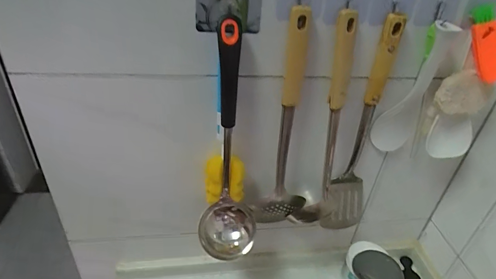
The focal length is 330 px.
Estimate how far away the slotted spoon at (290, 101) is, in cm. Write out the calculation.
Edges: (309, 6), (264, 223)
Real size across the view ≈ 30.6 cm
Size in pixels = √((309 - 264)² + (223 - 6)²) = 222 px
Depth = focal length · real size / size in pixels = 330 · 30.6 / 222 = 45.5 cm
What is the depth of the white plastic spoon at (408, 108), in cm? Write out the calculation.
Edges: (456, 25), (380, 150)
Real size across the view ≈ 20.6 cm
Size in pixels = √((456 - 380)² + (150 - 25)²) = 146 px
Depth = focal length · real size / size in pixels = 330 · 20.6 / 146 = 46.6 cm
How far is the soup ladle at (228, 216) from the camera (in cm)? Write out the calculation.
Edges: (228, 15), (226, 260)
Real size across the view ≈ 31.8 cm
Size in pixels = √((228 - 226)² + (260 - 15)²) = 245 px
Depth = focal length · real size / size in pixels = 330 · 31.8 / 245 = 42.8 cm
